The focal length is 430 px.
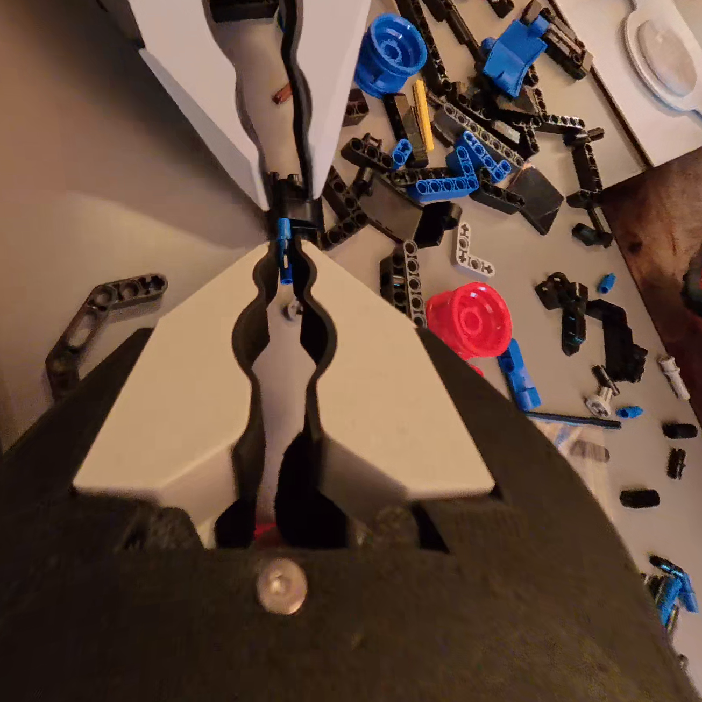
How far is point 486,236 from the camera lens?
22.3cm

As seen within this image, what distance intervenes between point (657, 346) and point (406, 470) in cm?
26.5

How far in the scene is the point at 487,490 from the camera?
2.82 inches

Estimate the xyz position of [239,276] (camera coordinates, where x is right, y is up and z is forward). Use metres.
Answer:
(-0.029, 0.020, 0.106)

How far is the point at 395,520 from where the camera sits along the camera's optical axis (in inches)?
2.55

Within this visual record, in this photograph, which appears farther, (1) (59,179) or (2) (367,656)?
(1) (59,179)

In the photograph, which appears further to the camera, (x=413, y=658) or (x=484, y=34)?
(x=484, y=34)

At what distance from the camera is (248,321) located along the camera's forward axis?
9.6 cm

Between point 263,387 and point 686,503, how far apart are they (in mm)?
237

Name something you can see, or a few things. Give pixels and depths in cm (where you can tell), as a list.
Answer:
- blue hub (390, 52): 19.2 cm
- black connector (298, 205): 15.9 cm
- thin blue pin (283, 250)

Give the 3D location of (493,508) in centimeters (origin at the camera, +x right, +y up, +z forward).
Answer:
(1.9, -2.1, 6.9)

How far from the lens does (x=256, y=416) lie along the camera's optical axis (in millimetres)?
77

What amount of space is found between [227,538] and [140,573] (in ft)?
0.322

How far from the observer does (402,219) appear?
193 mm

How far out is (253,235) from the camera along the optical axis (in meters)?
0.159

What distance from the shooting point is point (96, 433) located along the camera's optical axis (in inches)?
2.68

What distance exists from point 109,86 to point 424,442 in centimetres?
15.9
